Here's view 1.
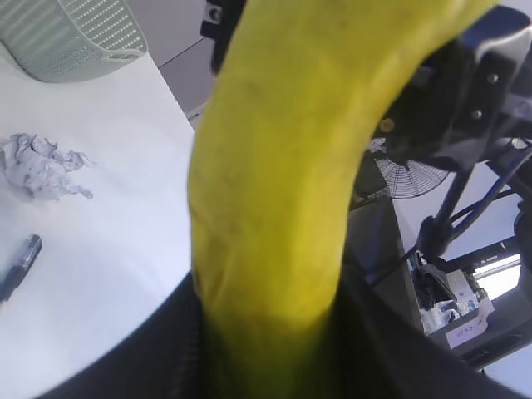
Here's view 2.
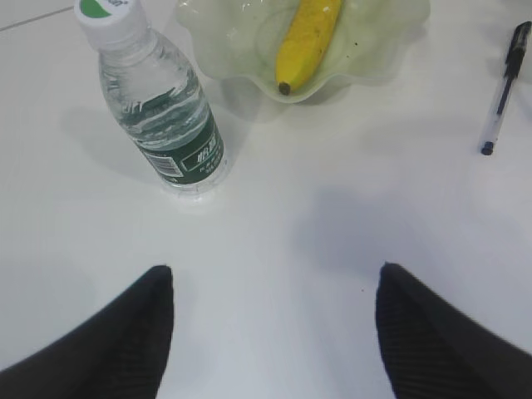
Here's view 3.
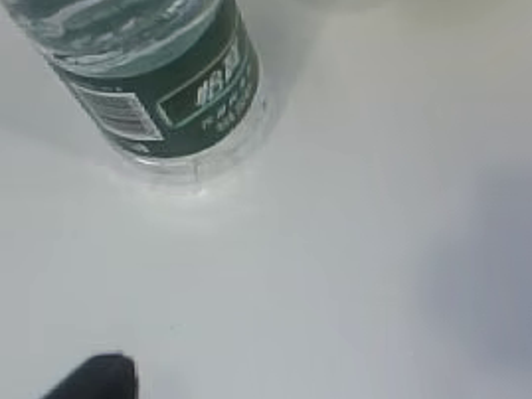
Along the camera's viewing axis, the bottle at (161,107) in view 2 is 24.4 centimeters out.
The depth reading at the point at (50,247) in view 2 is 33.9 centimeters.
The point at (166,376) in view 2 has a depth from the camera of 28.8 centimeters.
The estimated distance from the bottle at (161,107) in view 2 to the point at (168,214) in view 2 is 12.2 centimeters.
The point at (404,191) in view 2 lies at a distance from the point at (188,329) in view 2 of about 19.9 centimeters.
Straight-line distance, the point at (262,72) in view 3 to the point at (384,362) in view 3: 12.0 centimeters.
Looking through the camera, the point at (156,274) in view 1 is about 49.5 centimeters away.
